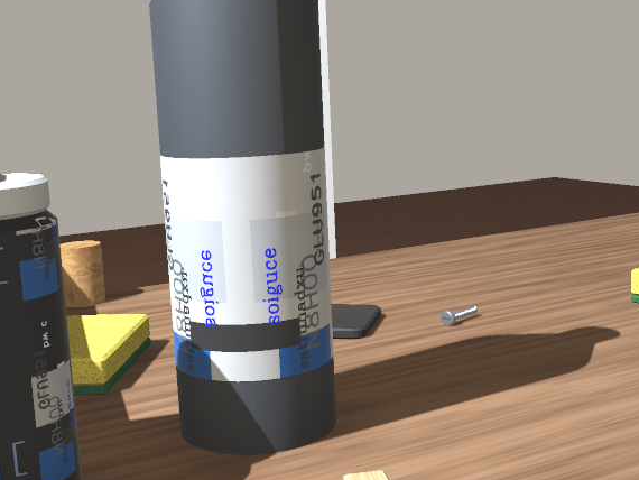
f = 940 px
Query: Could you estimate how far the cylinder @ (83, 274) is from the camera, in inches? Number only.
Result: 32.4
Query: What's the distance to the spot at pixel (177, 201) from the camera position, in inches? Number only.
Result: 18.9
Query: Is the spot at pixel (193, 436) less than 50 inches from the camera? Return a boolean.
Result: true
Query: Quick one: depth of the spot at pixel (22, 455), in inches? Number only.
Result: 16.3
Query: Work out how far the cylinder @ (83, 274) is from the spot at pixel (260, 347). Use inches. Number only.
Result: 15.3
